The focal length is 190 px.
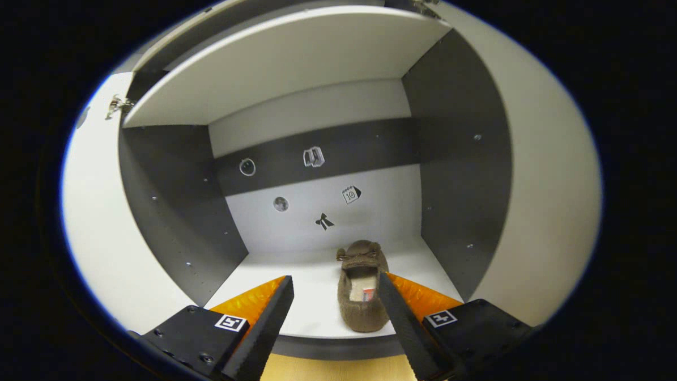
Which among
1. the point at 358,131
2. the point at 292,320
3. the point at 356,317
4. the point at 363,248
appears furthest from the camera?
the point at 358,131

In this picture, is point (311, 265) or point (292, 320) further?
point (311, 265)

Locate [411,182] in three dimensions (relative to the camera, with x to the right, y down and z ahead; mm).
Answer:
(171, -22, 405)

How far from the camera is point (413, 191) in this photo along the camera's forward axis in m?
0.41

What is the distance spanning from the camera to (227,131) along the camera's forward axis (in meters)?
0.38

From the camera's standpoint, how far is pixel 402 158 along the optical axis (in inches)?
15.49

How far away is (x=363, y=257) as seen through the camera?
0.28 meters

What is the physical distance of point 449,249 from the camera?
0.27 m

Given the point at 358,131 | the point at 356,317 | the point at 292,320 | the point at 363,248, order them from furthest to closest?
the point at 358,131 → the point at 363,248 → the point at 292,320 → the point at 356,317

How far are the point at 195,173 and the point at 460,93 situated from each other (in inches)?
20.48

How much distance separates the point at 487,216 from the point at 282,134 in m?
0.42

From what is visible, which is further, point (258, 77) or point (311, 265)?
point (311, 265)

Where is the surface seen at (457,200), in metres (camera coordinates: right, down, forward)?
(0.183, 0.016, 0.235)

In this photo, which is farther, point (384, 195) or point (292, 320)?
point (384, 195)

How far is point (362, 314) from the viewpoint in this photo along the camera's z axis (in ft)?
0.56

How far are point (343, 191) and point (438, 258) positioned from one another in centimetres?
27.4

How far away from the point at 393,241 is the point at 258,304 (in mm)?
407

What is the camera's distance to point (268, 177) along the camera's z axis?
41.7cm

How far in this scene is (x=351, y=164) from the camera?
0.40m

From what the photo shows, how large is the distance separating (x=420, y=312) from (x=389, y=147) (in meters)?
0.38

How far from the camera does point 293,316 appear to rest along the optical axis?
0.23m

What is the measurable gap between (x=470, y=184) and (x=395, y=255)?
25.8 centimetres

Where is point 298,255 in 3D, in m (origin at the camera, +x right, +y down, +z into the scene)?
(-0.106, 0.194, 0.443)
